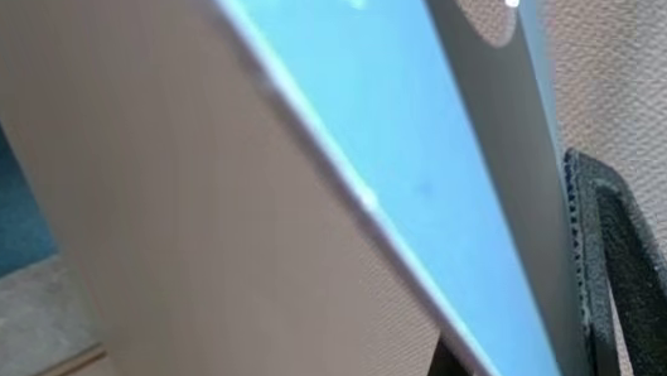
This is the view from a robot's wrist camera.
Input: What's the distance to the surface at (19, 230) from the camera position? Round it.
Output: around 153 centimetres
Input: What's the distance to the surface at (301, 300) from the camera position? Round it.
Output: around 34 centimetres
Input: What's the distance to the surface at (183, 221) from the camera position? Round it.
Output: around 44 centimetres
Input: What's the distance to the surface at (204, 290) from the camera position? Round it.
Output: around 47 centimetres
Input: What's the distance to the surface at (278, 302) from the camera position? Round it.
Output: around 37 centimetres
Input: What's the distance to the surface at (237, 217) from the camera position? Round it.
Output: around 37 centimetres
